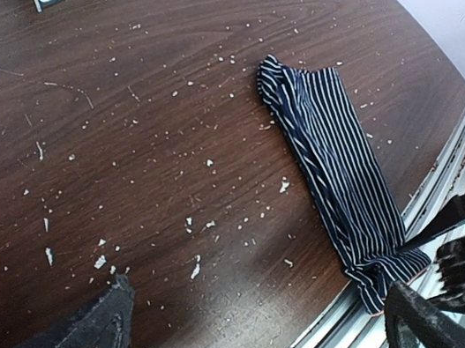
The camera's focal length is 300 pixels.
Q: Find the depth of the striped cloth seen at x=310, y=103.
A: Depth: 0.291 m.
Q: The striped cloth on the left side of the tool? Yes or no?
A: No
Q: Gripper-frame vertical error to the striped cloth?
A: It's 0.006 m up.
